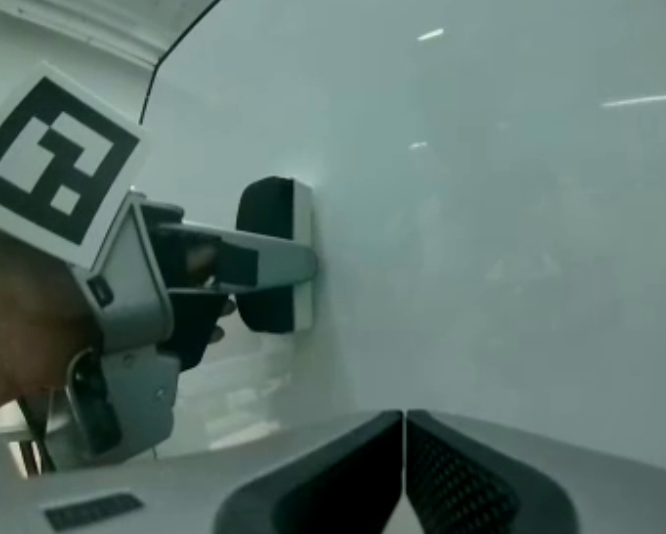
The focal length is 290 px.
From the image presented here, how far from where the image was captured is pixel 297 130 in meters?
0.240

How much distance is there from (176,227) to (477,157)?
15.9cm

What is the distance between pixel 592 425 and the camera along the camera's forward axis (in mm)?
96

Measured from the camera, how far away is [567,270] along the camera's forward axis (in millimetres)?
112

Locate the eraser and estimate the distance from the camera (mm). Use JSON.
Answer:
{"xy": [272, 202], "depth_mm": 214}

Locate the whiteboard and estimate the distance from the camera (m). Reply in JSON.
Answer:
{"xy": [649, 159], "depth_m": 0.087}

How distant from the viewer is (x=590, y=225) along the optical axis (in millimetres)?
106

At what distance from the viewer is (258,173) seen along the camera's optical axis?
0.267m

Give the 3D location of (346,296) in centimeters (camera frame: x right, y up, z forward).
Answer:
(0.9, -1.9, 19.3)

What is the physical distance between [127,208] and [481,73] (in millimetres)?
201

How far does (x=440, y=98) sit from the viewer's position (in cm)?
16.1

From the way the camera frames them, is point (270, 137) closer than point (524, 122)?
No

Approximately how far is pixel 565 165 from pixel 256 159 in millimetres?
250

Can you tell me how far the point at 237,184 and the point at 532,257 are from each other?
26.4 centimetres

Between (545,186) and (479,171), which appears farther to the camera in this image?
(479,171)

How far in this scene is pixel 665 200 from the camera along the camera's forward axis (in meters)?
0.082

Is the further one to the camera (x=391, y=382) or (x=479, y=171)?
(x=391, y=382)

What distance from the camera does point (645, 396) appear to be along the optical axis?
0.082 meters

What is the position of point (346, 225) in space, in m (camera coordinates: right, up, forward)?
(0.009, 0.028, 0.198)
